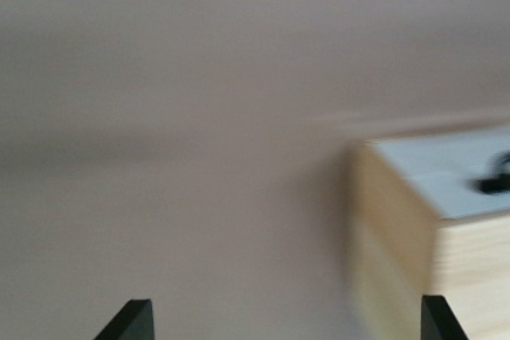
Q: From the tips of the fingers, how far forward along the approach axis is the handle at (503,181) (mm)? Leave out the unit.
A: 268
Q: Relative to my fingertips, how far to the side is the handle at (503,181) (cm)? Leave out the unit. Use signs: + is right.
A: 18.7
